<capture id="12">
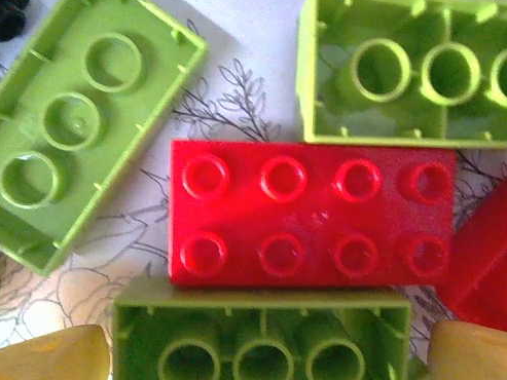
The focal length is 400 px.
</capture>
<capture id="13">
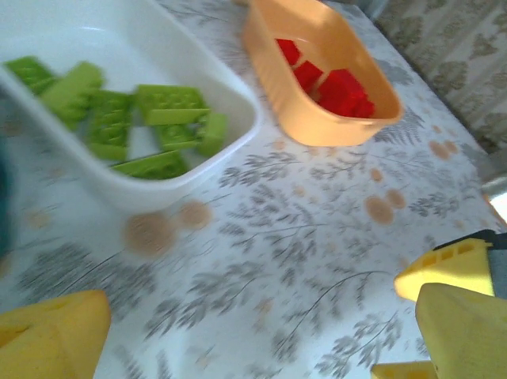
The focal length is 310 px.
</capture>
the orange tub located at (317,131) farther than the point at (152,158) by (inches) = 3.0
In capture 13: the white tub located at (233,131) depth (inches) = 12.1
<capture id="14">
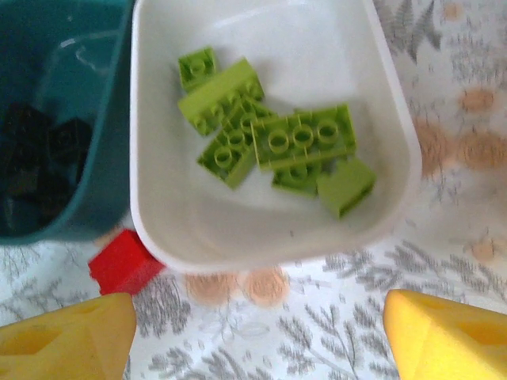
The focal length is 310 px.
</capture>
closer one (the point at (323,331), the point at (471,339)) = point at (471,339)
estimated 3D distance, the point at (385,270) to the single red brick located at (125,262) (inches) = 6.9
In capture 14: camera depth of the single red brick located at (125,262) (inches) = 8.4
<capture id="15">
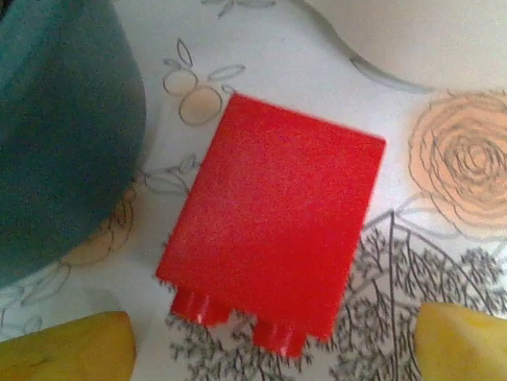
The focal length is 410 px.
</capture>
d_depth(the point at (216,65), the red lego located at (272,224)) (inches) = 1.8
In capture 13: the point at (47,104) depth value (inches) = 9.2
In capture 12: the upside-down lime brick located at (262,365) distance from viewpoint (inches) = 3.6
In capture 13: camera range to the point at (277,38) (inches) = 18.7
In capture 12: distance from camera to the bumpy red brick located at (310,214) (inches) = 3.4
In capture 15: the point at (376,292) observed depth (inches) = 3.8
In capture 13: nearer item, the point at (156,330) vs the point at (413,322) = point at (156,330)
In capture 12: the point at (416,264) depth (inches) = 3.4
